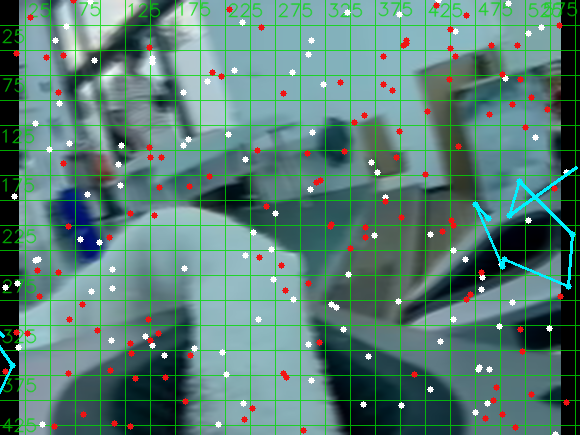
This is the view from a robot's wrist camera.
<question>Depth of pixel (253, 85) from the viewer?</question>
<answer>Its depth is about 2.92 m.</answer>
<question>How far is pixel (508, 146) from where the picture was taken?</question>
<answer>Its depth is about 1.77 m.</answer>
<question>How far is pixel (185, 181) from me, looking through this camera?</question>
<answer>Close to 1.92 m.</answer>
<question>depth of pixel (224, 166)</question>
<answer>The camera is 2.27 m from pixel (224, 166).</answer>
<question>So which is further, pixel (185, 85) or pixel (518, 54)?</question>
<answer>Pixel (185, 85) is deeper.</answer>
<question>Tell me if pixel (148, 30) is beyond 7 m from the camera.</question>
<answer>nope</answer>
